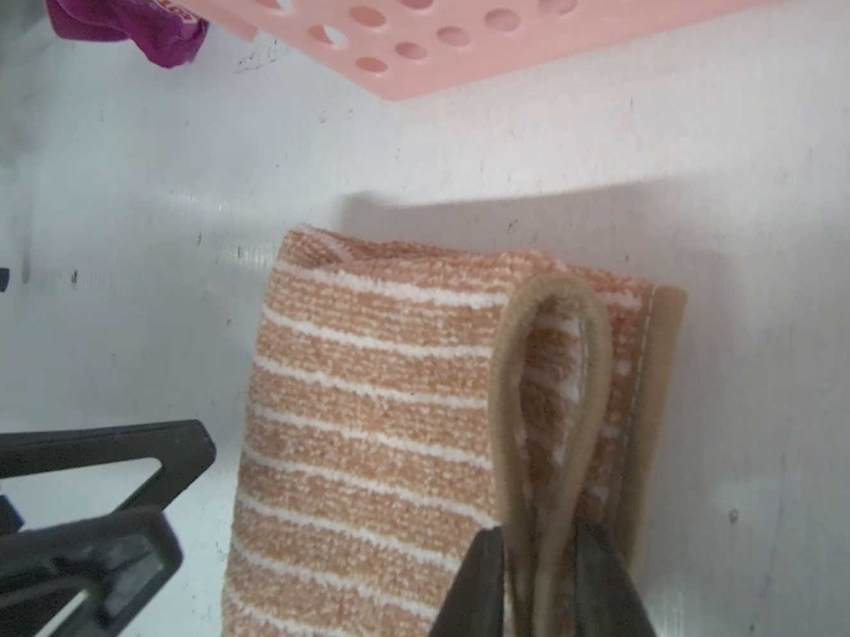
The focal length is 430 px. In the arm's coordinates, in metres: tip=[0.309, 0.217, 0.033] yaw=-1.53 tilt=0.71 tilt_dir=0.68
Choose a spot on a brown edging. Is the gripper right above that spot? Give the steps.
Brown edging: pixel (660, 402)
Spot straight below the gripper: (511, 538)
Gap right in the picture ≈ 0.030 m
Gap up in the picture ≈ 0.028 m
Picture right, in the arm's axes = (cos(yaw), sin(yaw)) = (cos(-1.53), sin(-1.53)) = (0.041, -0.999)
Picture up, in the arm's axes = (-sin(yaw), cos(yaw)) = (0.999, 0.041)
Move = gap right · picture right + gap up · picture up = 0.030 · (0.041, -0.999) + 0.028 · (0.999, 0.041) = (0.029, -0.029) m
Target = tip + move = (0.309, 0.217) + (0.029, -0.029) = (0.338, 0.188) m
Distance to move = √(0.029² + (-0.029)²) = 0.041 m
Lined up (within 0.02 m)? 0.041 ≥ 0.02, so no
